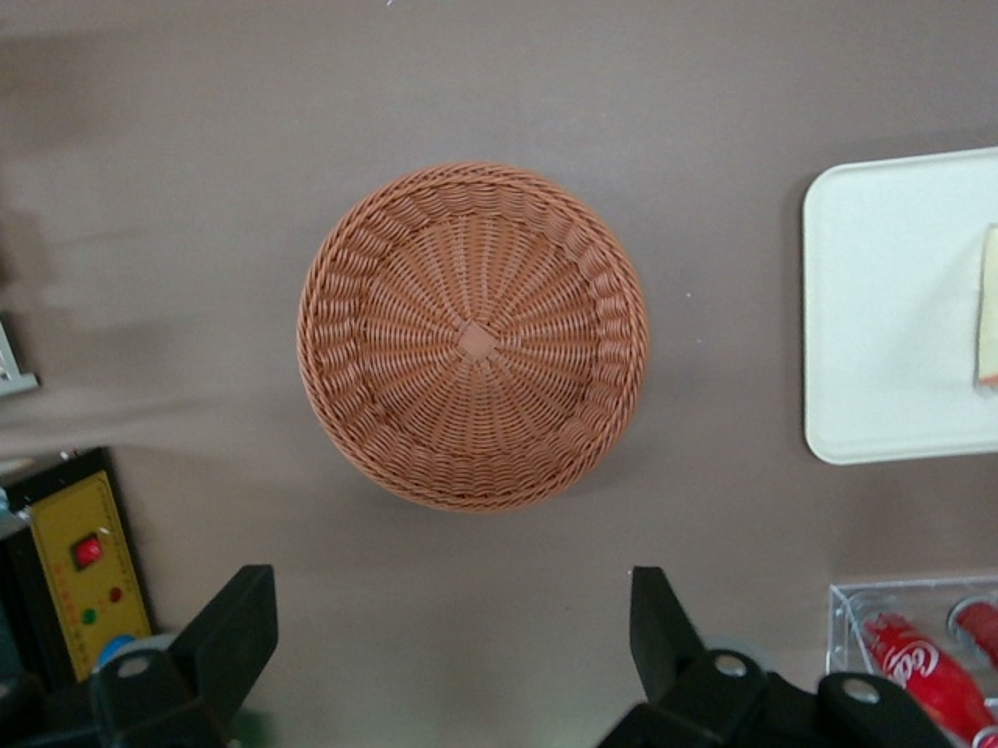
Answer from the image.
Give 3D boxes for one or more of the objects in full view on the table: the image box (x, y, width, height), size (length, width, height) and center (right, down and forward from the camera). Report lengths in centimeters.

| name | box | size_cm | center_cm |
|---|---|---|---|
| brown wicker basket | [298, 164, 349, 349] | [28.3, 28.0, 5.7] | [-2.2, -2.8, 53.0] |

